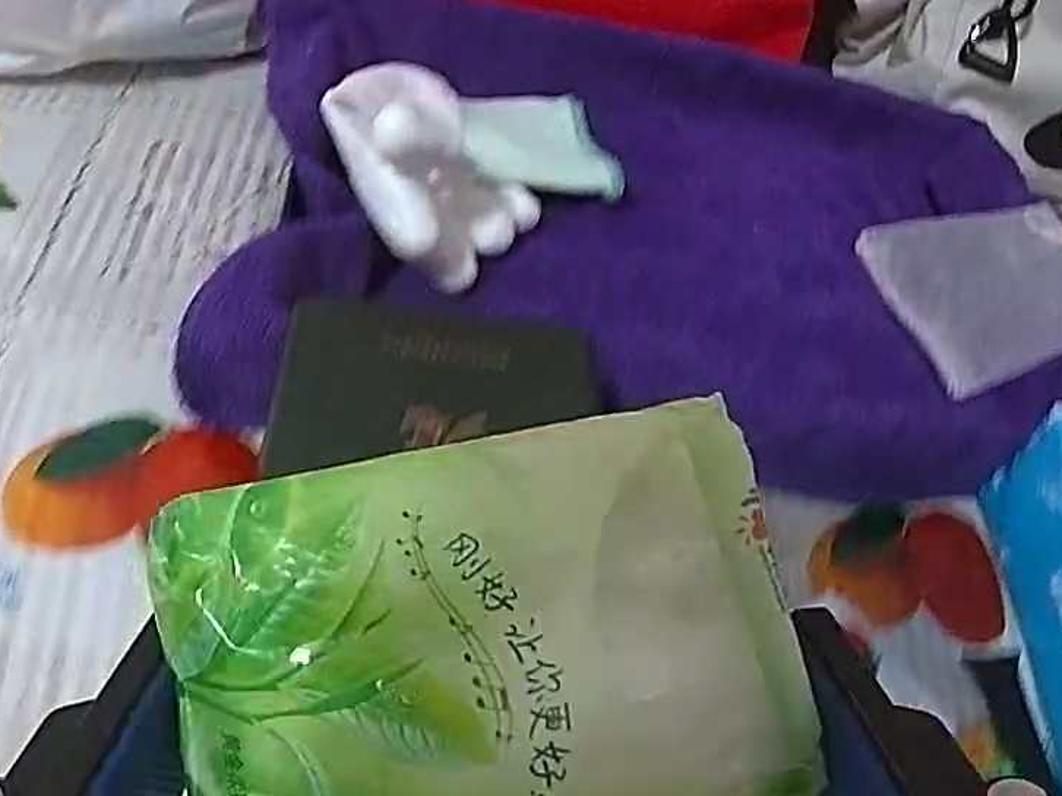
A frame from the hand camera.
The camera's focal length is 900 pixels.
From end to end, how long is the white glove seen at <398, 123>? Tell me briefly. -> I'd guess 80 millimeters.
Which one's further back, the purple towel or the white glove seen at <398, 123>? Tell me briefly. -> The purple towel lies farther out.
